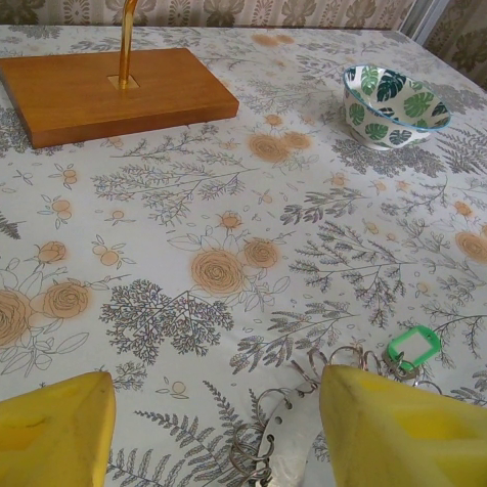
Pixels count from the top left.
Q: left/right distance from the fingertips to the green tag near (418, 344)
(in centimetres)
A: My estimate is 15 cm right.
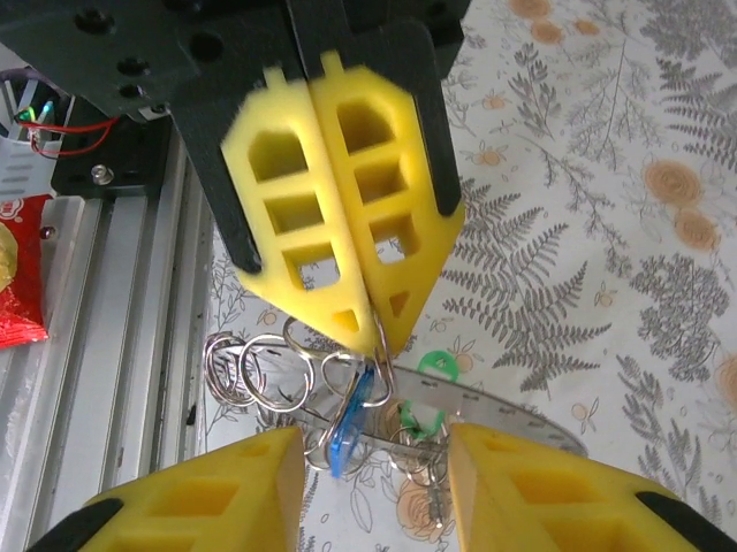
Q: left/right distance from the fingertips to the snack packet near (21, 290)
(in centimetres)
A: My estimate is 20 cm left.
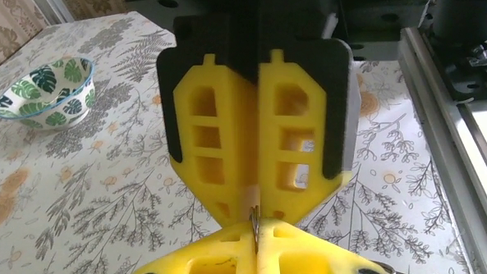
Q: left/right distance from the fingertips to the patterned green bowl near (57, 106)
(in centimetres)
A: My estimate is 23 cm left.
